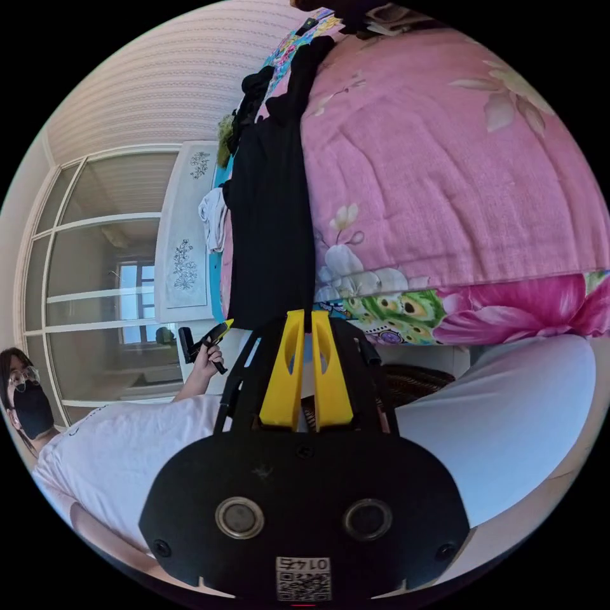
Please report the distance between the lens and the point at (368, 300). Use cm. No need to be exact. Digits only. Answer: 19
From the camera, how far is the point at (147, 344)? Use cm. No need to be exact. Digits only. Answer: 260
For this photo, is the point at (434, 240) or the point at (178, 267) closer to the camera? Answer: point at (434, 240)
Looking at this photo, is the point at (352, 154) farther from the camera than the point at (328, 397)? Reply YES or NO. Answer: YES
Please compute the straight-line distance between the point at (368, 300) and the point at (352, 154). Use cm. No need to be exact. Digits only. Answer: 17
